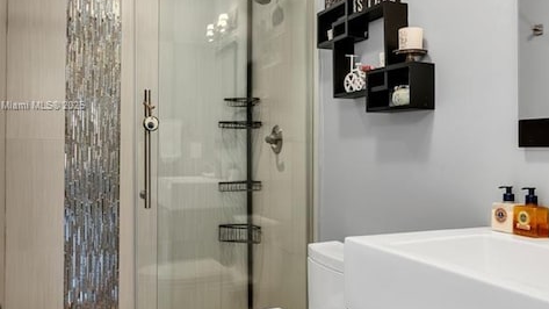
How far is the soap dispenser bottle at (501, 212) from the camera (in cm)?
151.0
